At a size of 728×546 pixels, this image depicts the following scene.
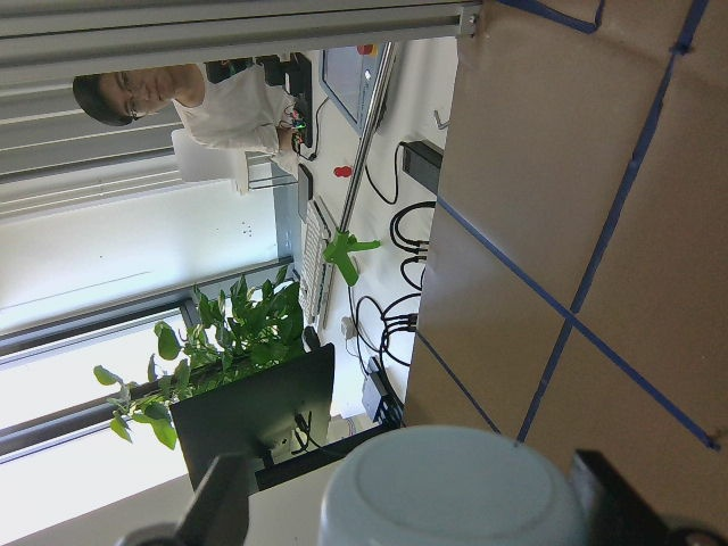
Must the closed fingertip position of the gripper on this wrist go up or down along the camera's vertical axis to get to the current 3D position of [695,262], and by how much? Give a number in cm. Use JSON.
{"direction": "up", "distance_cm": 6.6}

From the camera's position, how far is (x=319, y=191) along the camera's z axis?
4.126ft

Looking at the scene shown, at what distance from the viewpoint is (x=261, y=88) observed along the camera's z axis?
1460 millimetres

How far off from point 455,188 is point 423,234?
0.706ft

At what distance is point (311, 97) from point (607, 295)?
854 mm

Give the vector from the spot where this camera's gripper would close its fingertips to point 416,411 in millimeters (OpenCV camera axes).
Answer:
(74, 178, 743)

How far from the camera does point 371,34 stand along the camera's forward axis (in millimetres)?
465

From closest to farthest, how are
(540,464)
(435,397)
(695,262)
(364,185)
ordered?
1. (540,464)
2. (695,262)
3. (435,397)
4. (364,185)

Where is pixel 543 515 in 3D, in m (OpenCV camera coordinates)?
(0.034, 0.047, 0.103)

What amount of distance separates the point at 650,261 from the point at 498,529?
15.00 inches

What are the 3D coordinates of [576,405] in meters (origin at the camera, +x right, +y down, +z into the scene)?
(0.215, 0.136, 0.542)

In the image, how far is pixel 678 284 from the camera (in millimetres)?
403

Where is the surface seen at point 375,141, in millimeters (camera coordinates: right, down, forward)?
(17, -232, 935)

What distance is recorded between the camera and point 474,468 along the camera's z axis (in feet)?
0.38

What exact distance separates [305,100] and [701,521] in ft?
3.31

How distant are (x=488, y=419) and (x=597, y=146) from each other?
0.40 meters

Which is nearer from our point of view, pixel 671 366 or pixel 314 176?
pixel 671 366

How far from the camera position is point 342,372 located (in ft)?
4.70

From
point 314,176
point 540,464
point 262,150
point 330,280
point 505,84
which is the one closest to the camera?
point 540,464

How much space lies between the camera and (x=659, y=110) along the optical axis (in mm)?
381

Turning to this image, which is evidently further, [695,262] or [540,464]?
[695,262]

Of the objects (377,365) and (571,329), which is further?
(377,365)

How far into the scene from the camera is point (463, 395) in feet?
2.45

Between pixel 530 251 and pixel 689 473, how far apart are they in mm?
239

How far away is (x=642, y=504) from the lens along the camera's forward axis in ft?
0.37

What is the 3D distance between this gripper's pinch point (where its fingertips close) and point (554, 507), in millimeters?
62

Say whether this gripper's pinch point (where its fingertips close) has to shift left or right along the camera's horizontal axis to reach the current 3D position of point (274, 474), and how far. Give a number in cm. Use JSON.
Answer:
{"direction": "left", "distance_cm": 20.5}
